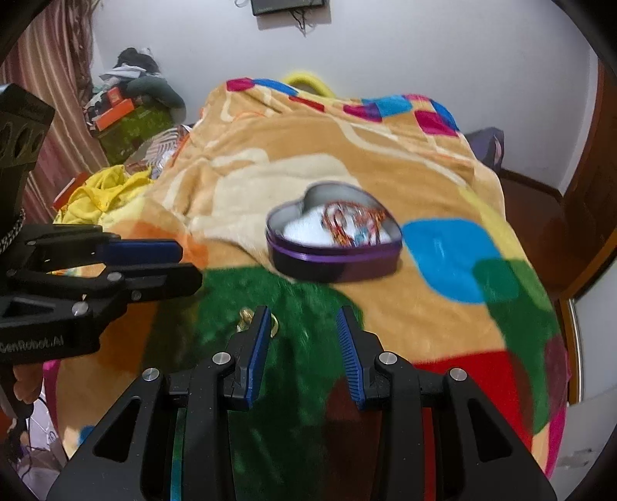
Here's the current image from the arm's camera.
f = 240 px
<question>If you stretched a string from the spot at pixel (x=293, y=131) straight to the spot at pixel (x=207, y=196), how long would it be?</question>
<answer>15.6 cm</answer>
<question>Which of these two is further from the camera: the spot at pixel (x=176, y=167), the spot at pixel (x=203, y=443)?</question>
<answer>the spot at pixel (x=176, y=167)</answer>
<question>does the spot at pixel (x=332, y=376) exceed 6 cm in distance from the camera
Write 1 for yes and 0 for no.</question>
<answer>1</answer>
<question>Tell me the distance from the viewpoint to the spot at pixel (x=207, y=196).</question>
<answer>26.5 cm</answer>
<question>Checking: how far is the spot at pixel (x=464, y=226) from my camera right now?</question>
<answer>19.9 cm</answer>
<question>How far is the spot at pixel (x=447, y=136) away from the spot at pixel (x=203, y=443)?</question>
<answer>67.9 cm</answer>
